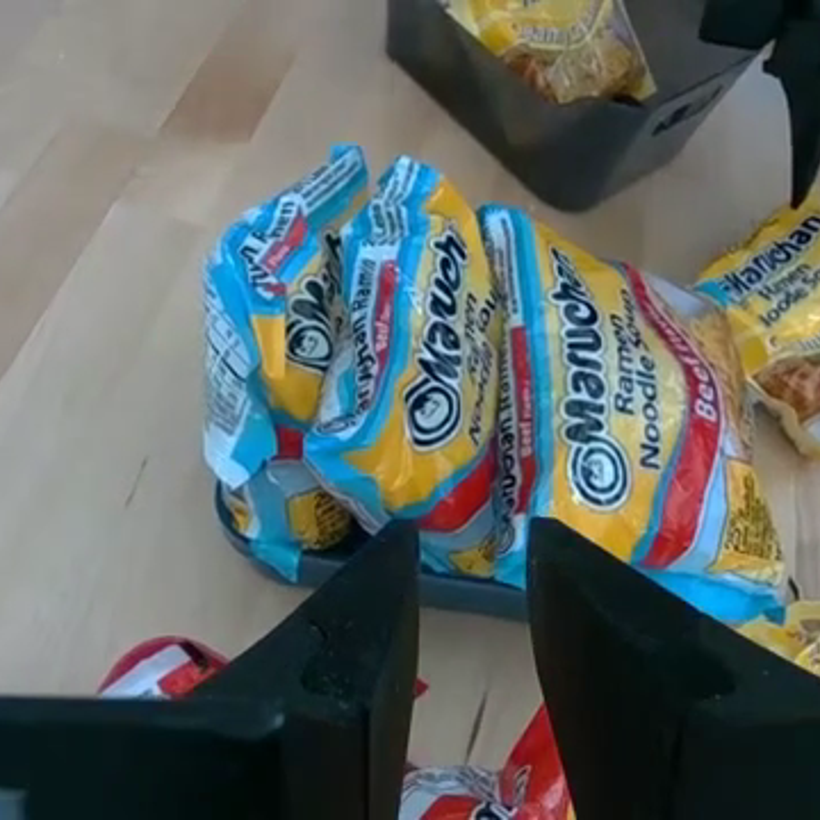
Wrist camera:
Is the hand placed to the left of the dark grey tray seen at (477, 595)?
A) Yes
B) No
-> A
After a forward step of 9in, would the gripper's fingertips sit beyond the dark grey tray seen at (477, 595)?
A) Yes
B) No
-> A
